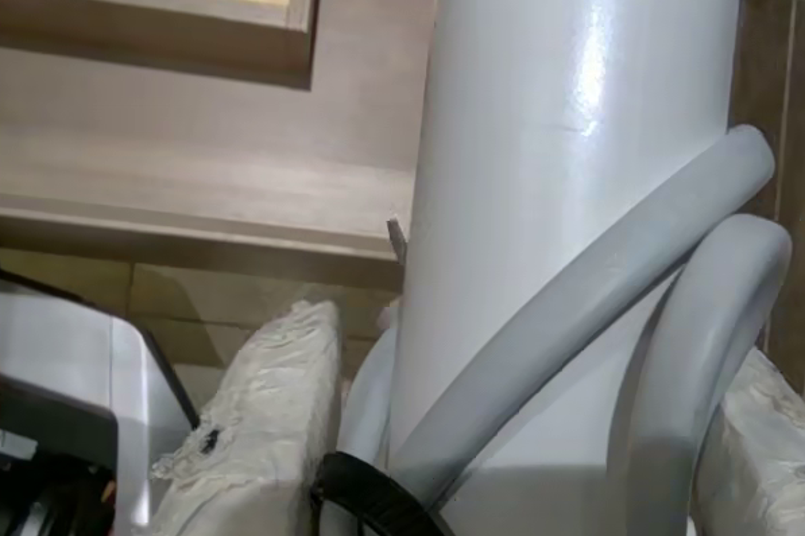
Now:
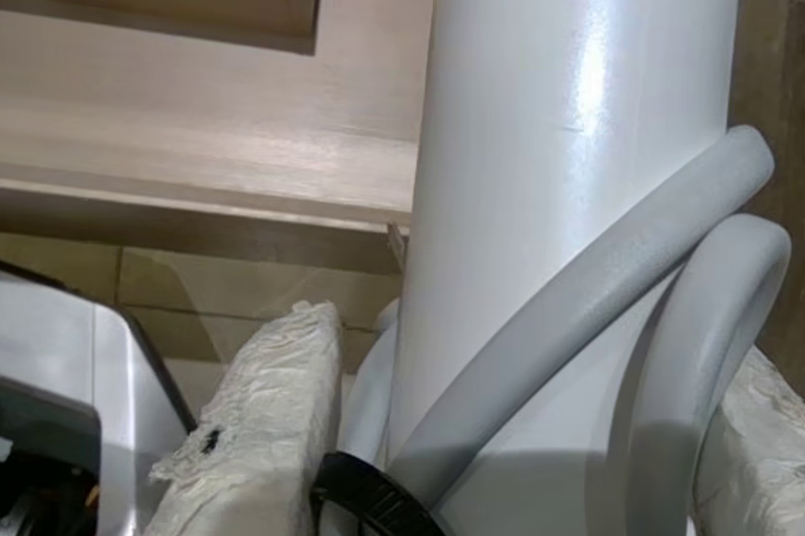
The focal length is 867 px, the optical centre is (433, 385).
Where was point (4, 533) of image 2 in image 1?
[30, 526]
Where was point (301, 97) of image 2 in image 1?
[297, 129]
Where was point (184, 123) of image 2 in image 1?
[191, 154]
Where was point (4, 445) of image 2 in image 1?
[30, 444]
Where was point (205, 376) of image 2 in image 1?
[210, 380]
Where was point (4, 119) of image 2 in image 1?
[30, 151]
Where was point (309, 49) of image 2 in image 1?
[305, 85]
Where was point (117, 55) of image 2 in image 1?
[132, 93]
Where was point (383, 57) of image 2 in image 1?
[372, 93]
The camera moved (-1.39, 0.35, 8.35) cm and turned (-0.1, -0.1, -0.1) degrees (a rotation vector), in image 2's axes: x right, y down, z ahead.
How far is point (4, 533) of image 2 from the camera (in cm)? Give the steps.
Same point in image 1: (30, 526)
Lens distortion: small
With the camera's turn undone = (30, 526) rotated by (0.1, 0.1, 0.1) degrees = (32, 524)
Shift in x = 32 − 4 = 28 px
Pixels from centre = 32 − 433 = -401 px
Depth = (focal length × move right − pixels from centre × move ahead) ÷ shift = (867 × (-1.39) − (-401) × 8.35) ÷ 28 = (-1205.13 − (-3348.35)) ÷ 28 = 2143.22 ÷ 28 = 76.5 cm
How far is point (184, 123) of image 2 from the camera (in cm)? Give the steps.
Same point in image 1: (191, 154)
Lens distortion: small
With the camera's turn undone = (191, 154) rotated by (0.1, 0.1, 0.1) degrees = (193, 152)
Shift in y = 152 − 123 = 29 px
Pixels from centre = 152 − 385 = -233 px
Depth = (focal length × move down − pixels from centre × move ahead) ÷ shift = (867 × 0.35 − (-233) × 8.35) ÷ 29 = (303.45 − (-1945.55)) ÷ 29 = 2249 ÷ 29 = 77.6 cm
